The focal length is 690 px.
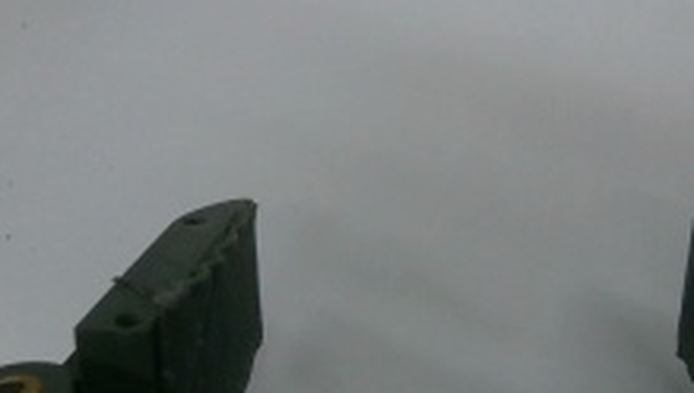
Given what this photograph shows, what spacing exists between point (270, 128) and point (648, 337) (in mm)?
80

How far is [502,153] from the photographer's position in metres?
0.132

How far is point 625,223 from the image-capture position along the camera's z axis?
122 mm

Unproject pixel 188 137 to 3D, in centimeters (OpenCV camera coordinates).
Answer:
(-3.1, -1.2, 14.1)

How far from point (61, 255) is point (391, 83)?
71mm

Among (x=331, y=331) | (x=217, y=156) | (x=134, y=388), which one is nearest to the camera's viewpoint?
(x=134, y=388)

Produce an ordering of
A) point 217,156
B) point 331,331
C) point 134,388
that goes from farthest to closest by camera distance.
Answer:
1. point 217,156
2. point 331,331
3. point 134,388

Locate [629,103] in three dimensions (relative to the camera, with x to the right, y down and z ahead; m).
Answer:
(0.057, -0.019, 0.135)

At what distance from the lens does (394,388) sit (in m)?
0.111

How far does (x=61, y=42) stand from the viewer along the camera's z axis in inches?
6.19

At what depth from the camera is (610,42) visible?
143mm

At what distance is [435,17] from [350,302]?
0.069 metres

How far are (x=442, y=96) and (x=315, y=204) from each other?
0.115 feet

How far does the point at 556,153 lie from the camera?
131 millimetres

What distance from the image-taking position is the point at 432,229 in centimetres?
12.5

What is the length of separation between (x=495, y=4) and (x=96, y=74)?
8.8cm

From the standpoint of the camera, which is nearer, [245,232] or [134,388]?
[134,388]

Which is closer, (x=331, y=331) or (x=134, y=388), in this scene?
(x=134, y=388)

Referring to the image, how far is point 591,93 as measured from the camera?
0.137 metres

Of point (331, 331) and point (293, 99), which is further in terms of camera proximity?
point (293, 99)

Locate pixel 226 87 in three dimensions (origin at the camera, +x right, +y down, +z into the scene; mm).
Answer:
(-25, -23, 147)

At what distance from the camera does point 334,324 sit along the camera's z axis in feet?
0.386
